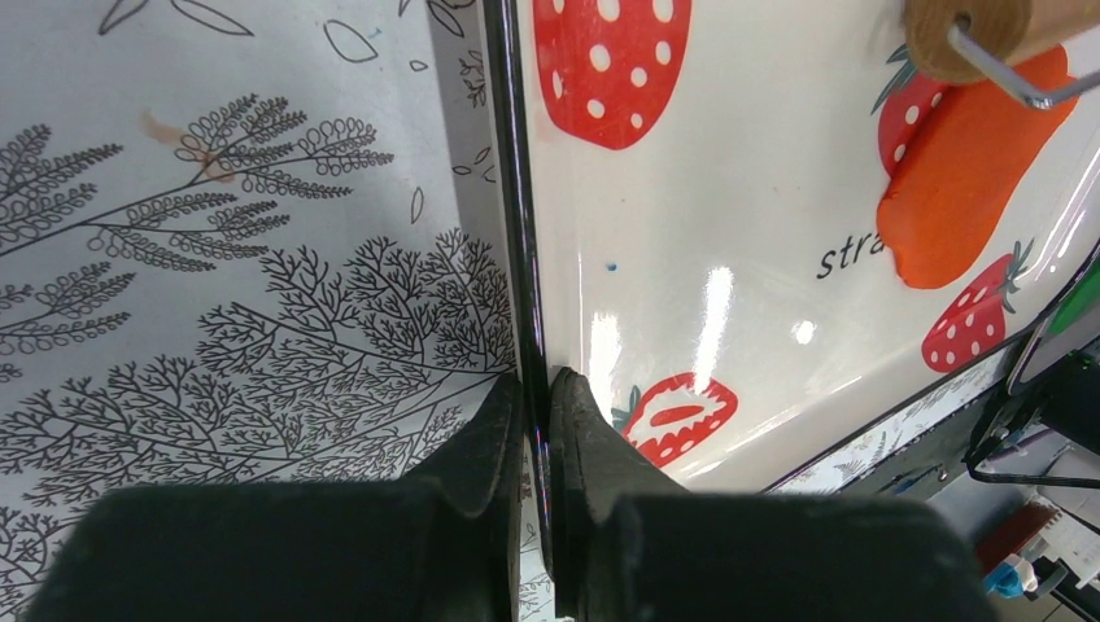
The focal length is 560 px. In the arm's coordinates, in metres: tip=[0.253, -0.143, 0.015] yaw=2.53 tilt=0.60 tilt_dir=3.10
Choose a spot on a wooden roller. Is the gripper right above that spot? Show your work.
Wooden roller: at (1025, 38)
Where the gripper would land: (534, 374)
Offset right in the image: about 0.119 m
Offset up in the image: about 0.082 m
Image right, in the arm's axes = (cos(yaw), sin(yaw)) = (cos(2.53), sin(2.53)) = (-0.819, 0.574)
Image up, in the arm's axes = (-sin(yaw), cos(yaw)) = (-0.574, -0.819)
Move = offset right * image right + offset up * image up = 0.119 * (-0.819, 0.574) + 0.082 * (-0.574, -0.819) = (-0.145, 0.001) m
New position = tip + move = (0.253, -0.143) + (-0.145, 0.001) = (0.108, -0.142) m
Length of the move = sqrt((-0.145)^2 + 0.001^2) = 0.145 m
Lined up (within 0.02 m)? 0.145 >= 0.02, so no
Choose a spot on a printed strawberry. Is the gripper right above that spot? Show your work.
Printed strawberry: at (609, 42)
Where the gripper would land: (534, 374)
Offset right in the image: about 0.017 m
Offset up in the image: about 0.083 m
Image right, in the arm's axes = (cos(yaw), sin(yaw)) = (cos(2.53), sin(2.53)) = (-0.819, 0.574)
Image up, in the arm's axes = (-sin(yaw), cos(yaw)) = (-0.574, -0.819)
Move = offset right * image right + offset up * image up = 0.017 * (-0.819, 0.574) + 0.083 * (-0.574, -0.819) = (-0.062, -0.058) m
New position = tip + move = (0.253, -0.143) + (-0.062, -0.058) = (0.191, -0.201) m
Length of the move = sqrt((-0.062)^2 + (-0.058)^2) = 0.085 m
Lined up (within 0.02 m)? 0.085 >= 0.02, so no
